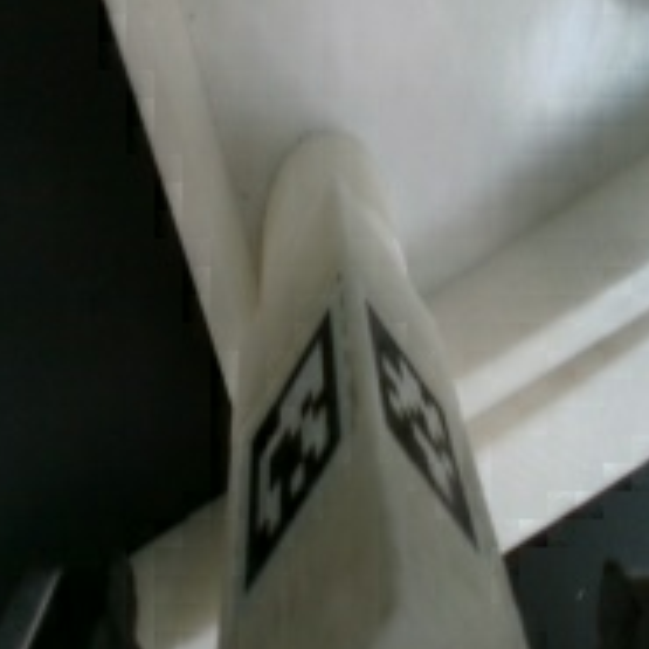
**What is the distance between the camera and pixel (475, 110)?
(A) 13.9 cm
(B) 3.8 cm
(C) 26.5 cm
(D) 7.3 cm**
(A) 13.9 cm

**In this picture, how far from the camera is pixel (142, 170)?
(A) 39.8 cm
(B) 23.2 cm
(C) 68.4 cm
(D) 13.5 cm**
(D) 13.5 cm

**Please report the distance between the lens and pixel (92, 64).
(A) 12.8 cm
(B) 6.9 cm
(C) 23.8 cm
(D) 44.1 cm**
(A) 12.8 cm

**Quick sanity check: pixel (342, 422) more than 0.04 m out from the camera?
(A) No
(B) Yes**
(B) Yes

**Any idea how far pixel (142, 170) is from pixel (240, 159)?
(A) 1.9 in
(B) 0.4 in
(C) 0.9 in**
(C) 0.9 in

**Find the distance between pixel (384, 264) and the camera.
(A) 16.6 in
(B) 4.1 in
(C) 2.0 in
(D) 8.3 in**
(B) 4.1 in

